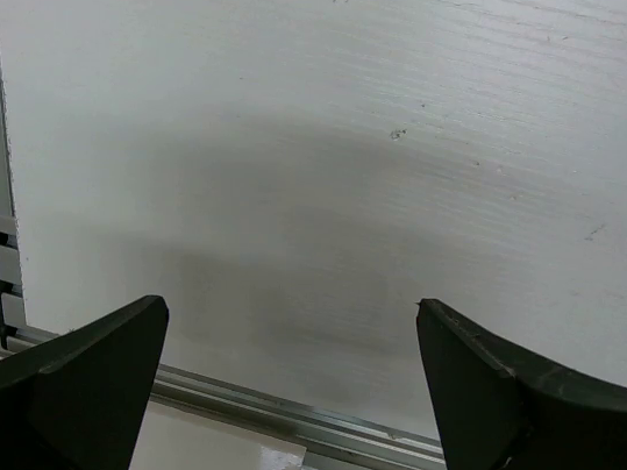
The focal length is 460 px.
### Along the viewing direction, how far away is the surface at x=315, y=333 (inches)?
7.8

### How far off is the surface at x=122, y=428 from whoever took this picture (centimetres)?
11.5

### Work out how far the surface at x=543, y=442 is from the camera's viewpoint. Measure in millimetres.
69

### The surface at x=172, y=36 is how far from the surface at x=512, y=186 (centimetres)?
13.0

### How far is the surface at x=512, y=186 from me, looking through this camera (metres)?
0.162

